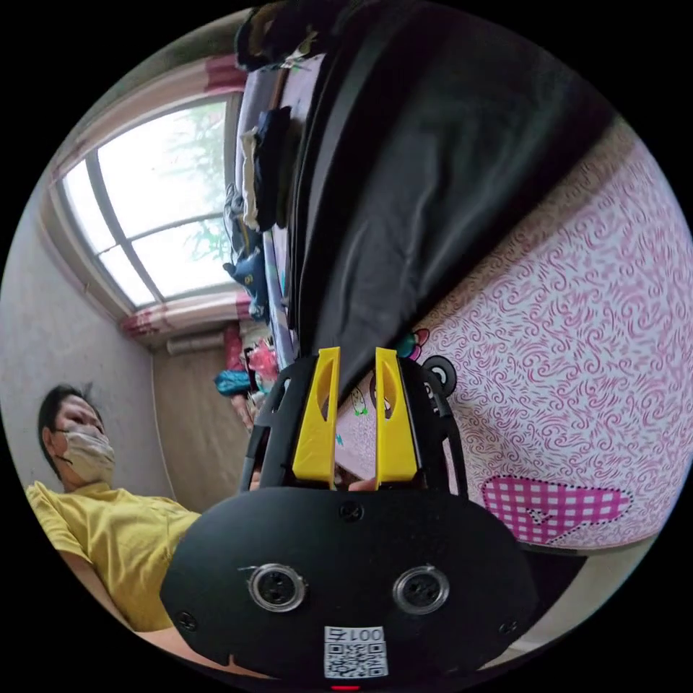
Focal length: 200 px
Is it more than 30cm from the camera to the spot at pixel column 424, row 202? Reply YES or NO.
NO

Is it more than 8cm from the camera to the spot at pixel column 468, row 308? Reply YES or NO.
YES

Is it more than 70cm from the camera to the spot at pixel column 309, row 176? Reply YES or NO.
NO

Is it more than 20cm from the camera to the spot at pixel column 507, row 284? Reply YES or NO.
NO

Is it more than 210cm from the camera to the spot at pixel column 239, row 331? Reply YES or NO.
YES

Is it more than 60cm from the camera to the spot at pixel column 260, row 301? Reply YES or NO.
YES

